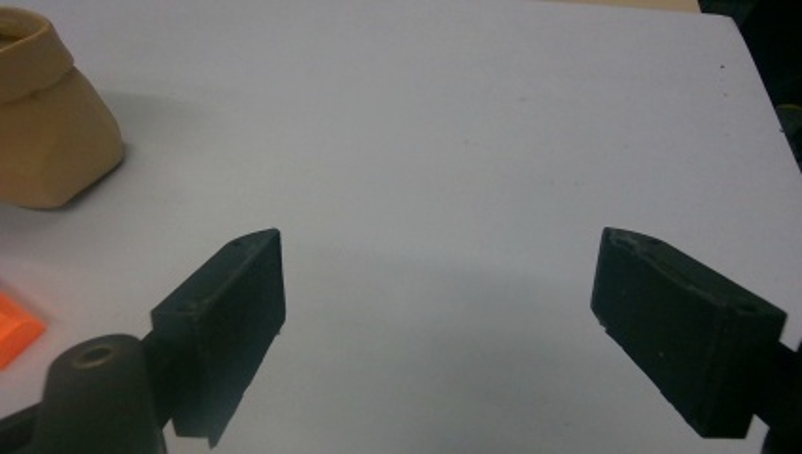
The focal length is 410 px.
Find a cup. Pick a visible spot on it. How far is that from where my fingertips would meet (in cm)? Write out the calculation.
Where the fingertips would meet: pixel (432, 250), depth ≈ 11.2 cm
Cup: pixel (46, 133), depth ≈ 19.6 cm
Forward = object depth - fingertip depth = 19.6 - 11.2 = 8.4 cm
Right of the fingertips ≈ -17.9 cm
Down from the fingertips ≈ -5.1 cm
Total distance = √(forward² + right² + down²) = √(8.4² + (-17.9)² + (-5.1)²) = 20.4 cm
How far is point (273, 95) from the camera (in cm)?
27.0
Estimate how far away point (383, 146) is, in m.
0.23
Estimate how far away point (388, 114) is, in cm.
25.0
